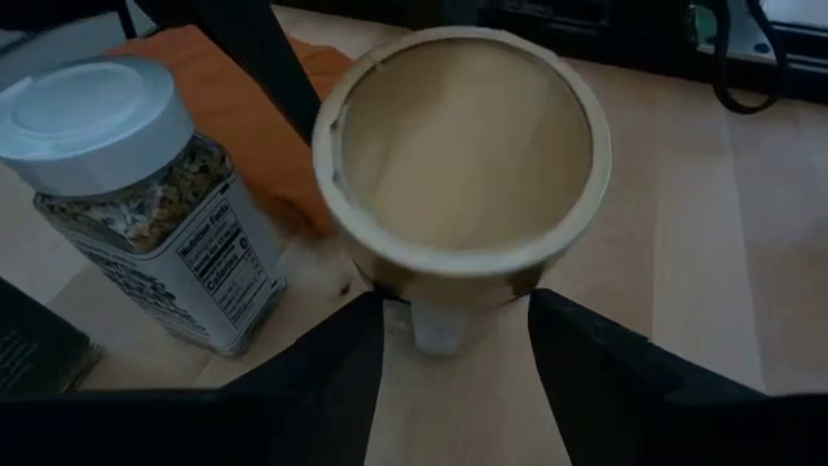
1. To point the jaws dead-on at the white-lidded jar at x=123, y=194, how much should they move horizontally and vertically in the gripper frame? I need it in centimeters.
Shift 8.6 cm left and 2.8 cm up.
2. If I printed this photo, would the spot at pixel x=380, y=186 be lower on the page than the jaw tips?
No.
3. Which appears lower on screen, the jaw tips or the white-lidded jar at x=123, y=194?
In the 2D image, the jaw tips appear lower than the white-lidded jar at x=123, y=194.
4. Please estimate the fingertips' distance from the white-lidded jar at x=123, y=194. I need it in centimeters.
Looks like 9.1 cm.
